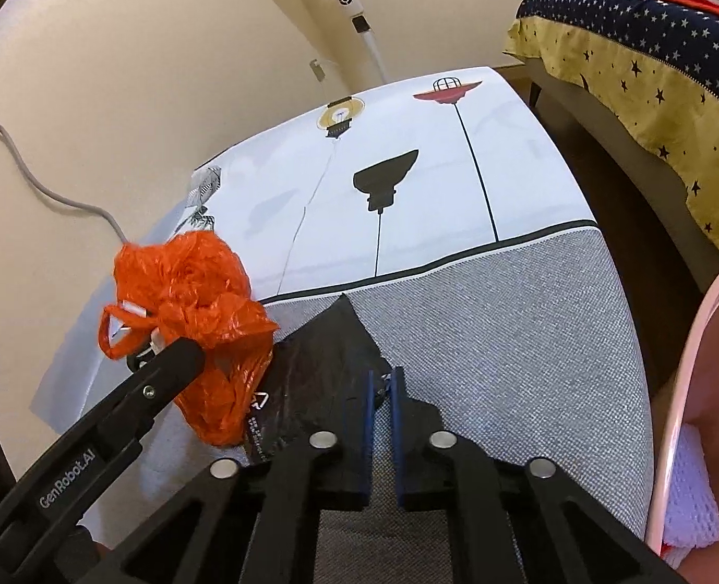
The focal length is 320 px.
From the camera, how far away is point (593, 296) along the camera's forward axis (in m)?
0.103

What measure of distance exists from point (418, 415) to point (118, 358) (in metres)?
0.186

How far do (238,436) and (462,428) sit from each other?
0.336 feet

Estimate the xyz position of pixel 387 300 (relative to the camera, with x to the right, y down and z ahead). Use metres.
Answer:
(0.014, 0.004, 0.154)

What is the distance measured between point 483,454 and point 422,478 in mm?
17

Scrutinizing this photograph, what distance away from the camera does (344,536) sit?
3.67 inches

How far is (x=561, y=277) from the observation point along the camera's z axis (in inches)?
4.55

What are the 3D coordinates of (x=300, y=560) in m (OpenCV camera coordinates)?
(-0.012, 0.049, 0.043)

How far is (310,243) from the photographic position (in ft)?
0.710

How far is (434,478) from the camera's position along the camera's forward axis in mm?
66

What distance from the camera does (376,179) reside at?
23.0 cm

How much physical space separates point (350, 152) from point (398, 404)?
25.3cm

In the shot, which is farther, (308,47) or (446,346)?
(308,47)

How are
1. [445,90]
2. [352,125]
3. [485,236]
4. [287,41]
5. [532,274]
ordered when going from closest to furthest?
[532,274], [485,236], [445,90], [352,125], [287,41]

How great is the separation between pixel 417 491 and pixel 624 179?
867 millimetres

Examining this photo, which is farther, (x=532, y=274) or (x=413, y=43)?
(x=413, y=43)

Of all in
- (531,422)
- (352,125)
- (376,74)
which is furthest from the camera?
(376,74)

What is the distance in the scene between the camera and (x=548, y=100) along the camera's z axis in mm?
863

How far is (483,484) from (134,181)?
1.697 ft

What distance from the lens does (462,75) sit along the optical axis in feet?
0.985

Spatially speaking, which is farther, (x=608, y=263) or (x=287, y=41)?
(x=287, y=41)

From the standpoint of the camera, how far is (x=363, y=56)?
110.3 cm

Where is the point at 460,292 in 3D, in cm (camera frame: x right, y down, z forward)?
(4.5, 0.0, 13.7)
